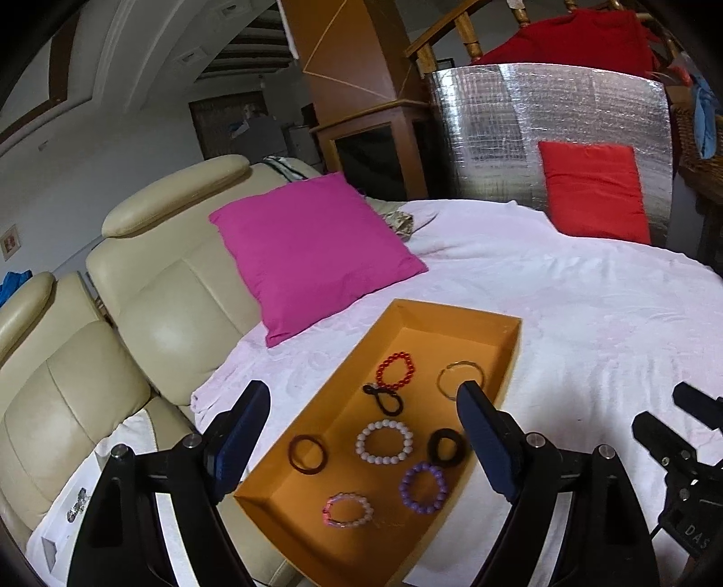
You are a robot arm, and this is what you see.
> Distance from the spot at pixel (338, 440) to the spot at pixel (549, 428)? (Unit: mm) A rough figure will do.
261
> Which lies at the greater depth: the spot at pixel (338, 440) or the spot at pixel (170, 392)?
spot at pixel (170, 392)
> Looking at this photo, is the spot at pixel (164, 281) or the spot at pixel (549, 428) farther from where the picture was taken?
spot at pixel (164, 281)
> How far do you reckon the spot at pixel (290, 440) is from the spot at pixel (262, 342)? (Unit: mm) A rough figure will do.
295
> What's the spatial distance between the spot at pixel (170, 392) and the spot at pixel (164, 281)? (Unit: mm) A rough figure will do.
252
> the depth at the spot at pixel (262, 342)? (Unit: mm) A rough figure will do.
554
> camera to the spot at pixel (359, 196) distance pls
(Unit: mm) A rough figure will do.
685
